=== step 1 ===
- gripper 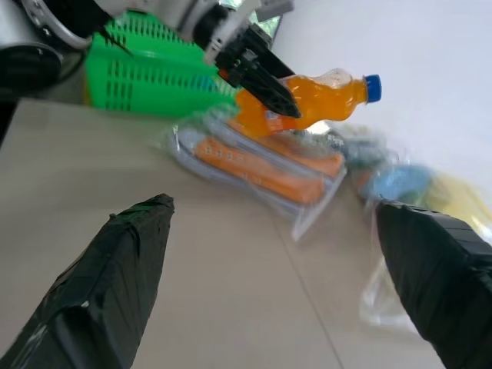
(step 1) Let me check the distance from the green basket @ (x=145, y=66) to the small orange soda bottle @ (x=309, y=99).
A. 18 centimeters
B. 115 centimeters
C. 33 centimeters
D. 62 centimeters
C
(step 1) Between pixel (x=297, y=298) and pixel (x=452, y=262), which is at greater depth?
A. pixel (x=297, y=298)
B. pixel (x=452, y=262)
A
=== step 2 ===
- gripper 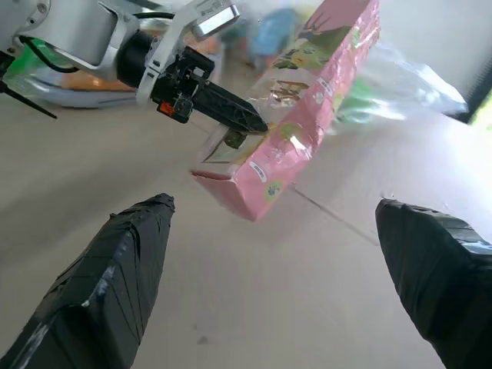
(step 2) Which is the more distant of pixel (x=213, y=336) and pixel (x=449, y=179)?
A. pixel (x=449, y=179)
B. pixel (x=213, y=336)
A
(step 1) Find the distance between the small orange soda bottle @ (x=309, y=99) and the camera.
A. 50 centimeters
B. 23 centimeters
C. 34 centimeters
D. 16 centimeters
C
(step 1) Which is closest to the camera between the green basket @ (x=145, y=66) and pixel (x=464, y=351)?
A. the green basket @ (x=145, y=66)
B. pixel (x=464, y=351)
B
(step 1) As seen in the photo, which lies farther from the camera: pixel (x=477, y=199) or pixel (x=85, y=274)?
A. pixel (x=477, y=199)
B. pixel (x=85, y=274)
A
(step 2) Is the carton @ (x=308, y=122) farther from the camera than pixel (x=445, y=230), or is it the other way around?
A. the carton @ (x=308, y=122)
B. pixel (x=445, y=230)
A
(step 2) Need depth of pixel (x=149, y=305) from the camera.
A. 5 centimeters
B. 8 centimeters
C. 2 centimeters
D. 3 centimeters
B
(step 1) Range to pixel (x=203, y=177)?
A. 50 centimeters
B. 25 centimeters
A
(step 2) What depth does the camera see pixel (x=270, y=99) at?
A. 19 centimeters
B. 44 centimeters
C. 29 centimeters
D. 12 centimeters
C
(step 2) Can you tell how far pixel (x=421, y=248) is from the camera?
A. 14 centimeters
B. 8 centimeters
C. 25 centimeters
B
